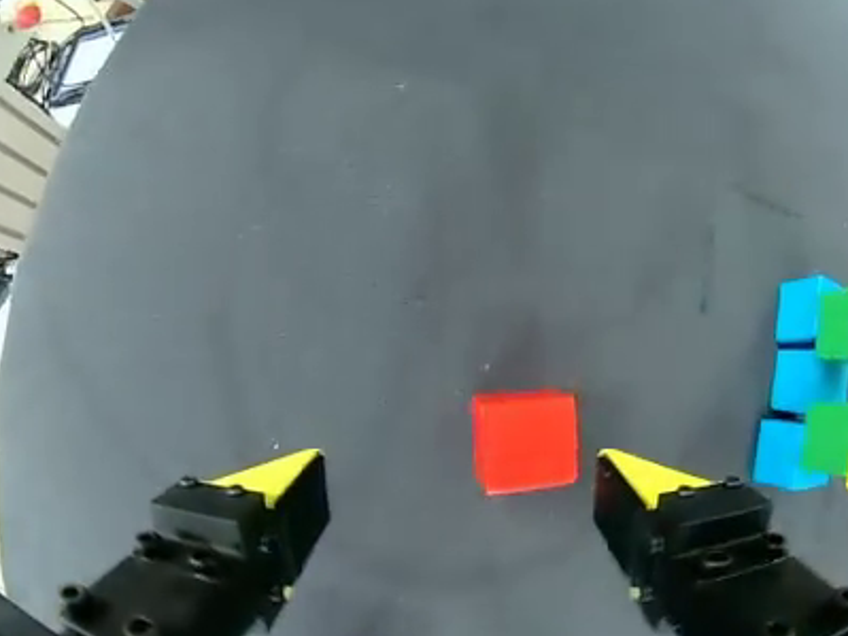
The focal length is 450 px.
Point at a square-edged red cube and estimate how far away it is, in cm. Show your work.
Location: (528, 441)
Edges: (475, 443), (577, 443)
Apparent span = 577 - 475 = 102 px
Actual span ~ 3.2 cm
Distance = focal length * actual span / apparent span = 450 * 3.2 / 102 = 14.1 cm
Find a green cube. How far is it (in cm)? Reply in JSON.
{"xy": [829, 424], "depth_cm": 13.9}
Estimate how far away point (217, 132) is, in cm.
16.0
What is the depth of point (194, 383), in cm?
14.7
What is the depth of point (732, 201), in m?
0.19
